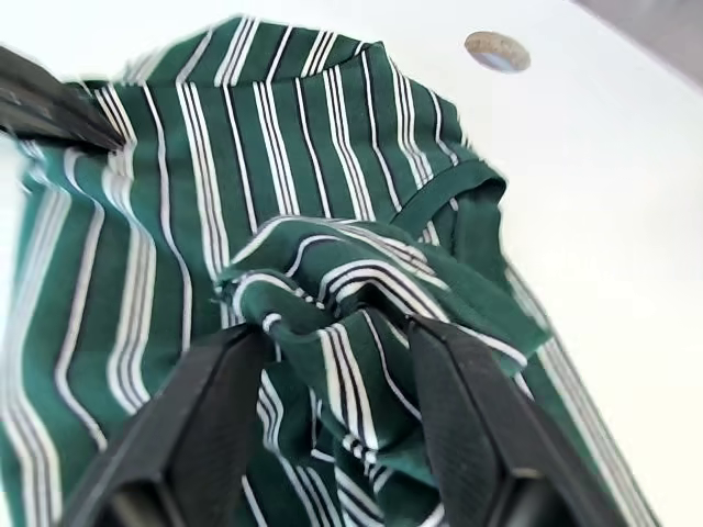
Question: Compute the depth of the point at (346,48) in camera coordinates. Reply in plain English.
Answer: Looks like 19.7 cm.

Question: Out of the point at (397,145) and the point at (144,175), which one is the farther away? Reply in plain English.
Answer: the point at (397,145)

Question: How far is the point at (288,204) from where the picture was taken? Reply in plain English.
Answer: Roughly 16.3 cm.

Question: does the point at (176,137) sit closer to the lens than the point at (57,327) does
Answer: No

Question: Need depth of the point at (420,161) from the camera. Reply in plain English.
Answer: Close to 18.5 cm.

